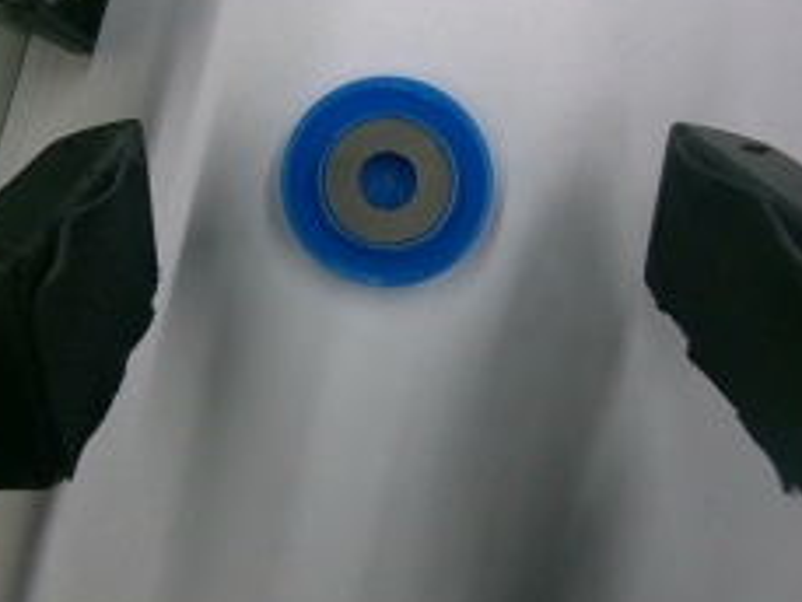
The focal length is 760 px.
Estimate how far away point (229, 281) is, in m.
0.113
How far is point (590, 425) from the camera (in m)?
0.112
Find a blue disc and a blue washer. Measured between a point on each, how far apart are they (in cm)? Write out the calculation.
Blue disc: pixel (386, 166), depth ≈ 10.8 cm
Blue washer: pixel (386, 264), depth ≈ 10.6 cm
Difference in the image plane ≈ 1.4 cm
Depth difference = 10.8 − 10.6 = 0.2 cm
Total distance = √(difference in the image plane² + depth difference²) = √(1.4² + 0.2²) = 1.4 cm
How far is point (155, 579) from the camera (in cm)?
11.1
